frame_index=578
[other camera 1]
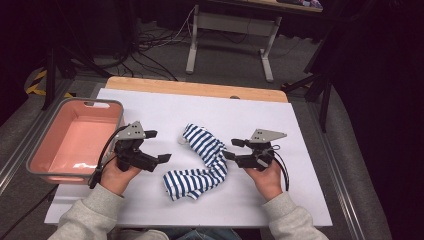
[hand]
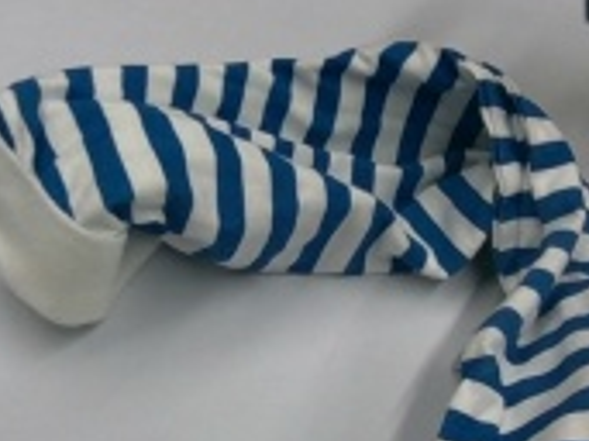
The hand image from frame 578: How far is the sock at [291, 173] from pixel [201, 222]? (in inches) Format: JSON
{"answer_in": 1.4}

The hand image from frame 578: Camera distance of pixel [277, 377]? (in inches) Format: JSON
{"answer_in": 9.0}

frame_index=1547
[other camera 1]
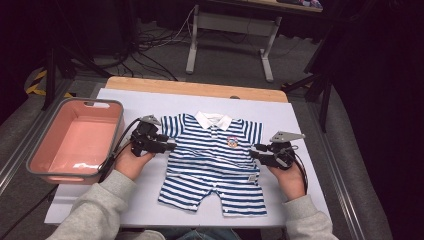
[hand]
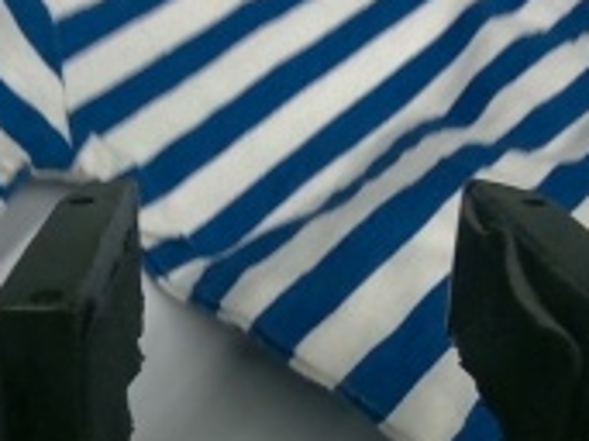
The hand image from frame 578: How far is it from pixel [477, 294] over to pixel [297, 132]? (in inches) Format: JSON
{"answer_in": 3.6}

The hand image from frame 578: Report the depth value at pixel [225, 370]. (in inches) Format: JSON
{"answer_in": 9.0}

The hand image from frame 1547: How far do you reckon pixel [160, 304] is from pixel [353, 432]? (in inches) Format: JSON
{"answer_in": 1.8}

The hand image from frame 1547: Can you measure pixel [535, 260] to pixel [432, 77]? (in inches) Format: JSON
{"answer_in": 4.7}

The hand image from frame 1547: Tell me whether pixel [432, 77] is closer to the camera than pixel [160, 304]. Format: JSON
{"answer": false}

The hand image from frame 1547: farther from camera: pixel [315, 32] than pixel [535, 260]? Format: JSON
{"answer": true}

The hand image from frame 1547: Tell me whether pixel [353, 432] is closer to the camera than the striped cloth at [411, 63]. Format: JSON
{"answer": true}

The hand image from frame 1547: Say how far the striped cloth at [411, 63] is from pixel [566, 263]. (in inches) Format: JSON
{"answer_in": 4.8}

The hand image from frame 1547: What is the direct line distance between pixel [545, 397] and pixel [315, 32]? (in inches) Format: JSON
{"answer_in": 5.2}

